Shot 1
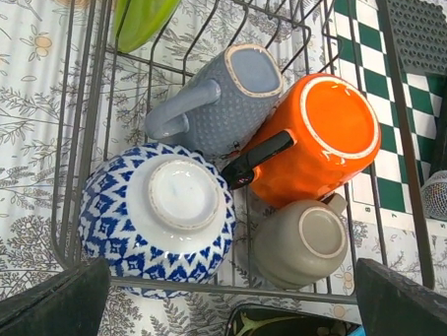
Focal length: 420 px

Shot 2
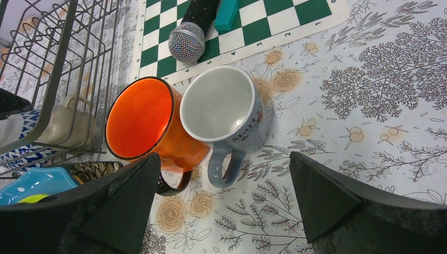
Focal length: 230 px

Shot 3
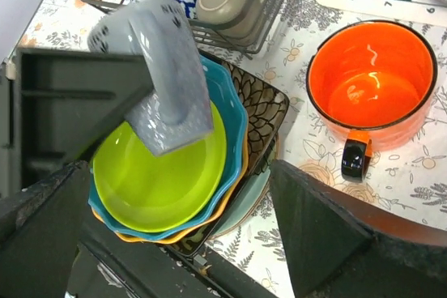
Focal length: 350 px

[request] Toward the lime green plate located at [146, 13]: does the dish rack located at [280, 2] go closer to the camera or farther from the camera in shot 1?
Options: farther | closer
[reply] closer
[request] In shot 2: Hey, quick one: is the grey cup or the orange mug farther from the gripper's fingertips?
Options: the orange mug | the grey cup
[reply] the orange mug
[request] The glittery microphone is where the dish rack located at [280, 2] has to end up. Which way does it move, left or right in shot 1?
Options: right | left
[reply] right
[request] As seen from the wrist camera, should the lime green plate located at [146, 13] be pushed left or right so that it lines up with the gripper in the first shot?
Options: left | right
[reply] right
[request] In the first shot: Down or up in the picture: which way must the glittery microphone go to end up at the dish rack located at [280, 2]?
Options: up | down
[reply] up
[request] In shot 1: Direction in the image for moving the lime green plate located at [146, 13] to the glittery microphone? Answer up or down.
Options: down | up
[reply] down
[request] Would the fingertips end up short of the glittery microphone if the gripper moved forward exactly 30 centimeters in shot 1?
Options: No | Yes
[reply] No
